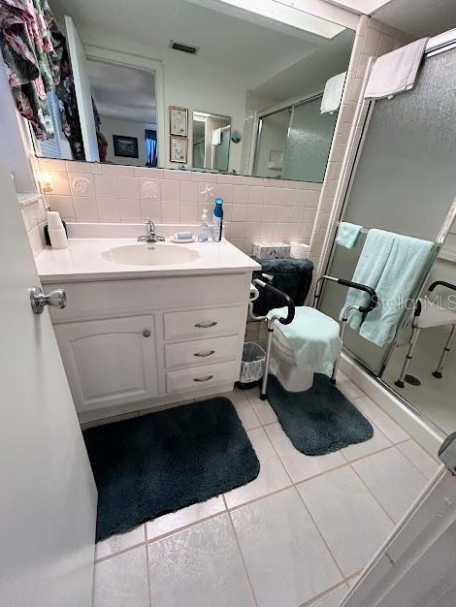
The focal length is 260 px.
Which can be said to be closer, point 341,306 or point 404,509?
point 404,509

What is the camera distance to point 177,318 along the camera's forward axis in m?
1.15

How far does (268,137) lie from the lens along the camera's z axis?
1.52 m

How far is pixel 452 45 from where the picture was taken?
113 cm

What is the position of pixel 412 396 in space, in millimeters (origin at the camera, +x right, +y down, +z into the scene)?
(1105, 555, 1539)

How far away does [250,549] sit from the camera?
919mm

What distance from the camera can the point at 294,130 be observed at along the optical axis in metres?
1.59

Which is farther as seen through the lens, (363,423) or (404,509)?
(363,423)

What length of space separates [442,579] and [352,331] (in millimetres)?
1574

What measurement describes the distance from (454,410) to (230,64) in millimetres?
2250

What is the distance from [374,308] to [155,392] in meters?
1.28

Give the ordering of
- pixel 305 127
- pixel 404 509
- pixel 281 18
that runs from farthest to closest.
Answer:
pixel 305 127
pixel 281 18
pixel 404 509

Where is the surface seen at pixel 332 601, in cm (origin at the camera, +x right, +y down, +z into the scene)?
(33, 94, 82)

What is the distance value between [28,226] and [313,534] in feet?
5.22

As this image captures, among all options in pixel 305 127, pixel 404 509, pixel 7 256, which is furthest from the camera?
pixel 305 127

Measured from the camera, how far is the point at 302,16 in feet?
4.26

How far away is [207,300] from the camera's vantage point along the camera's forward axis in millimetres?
1156

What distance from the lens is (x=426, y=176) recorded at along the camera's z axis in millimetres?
1321

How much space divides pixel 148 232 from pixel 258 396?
114 cm

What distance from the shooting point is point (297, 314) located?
4.99 ft

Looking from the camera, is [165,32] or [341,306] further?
[341,306]

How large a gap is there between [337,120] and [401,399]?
66.8 inches

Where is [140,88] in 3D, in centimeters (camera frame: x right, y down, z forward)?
(-42, -103, 123)
